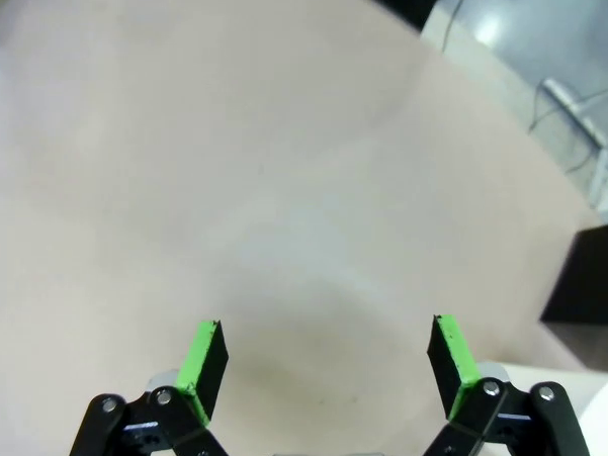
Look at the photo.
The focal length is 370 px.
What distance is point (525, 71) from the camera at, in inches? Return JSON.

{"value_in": 54.6}

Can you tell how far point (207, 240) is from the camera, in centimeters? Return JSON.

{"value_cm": 27.3}

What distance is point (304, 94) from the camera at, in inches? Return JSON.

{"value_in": 11.6}

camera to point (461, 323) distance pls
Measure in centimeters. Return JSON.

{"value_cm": 28.9}

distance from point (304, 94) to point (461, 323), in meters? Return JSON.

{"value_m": 0.236}

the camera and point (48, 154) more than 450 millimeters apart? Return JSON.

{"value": false}

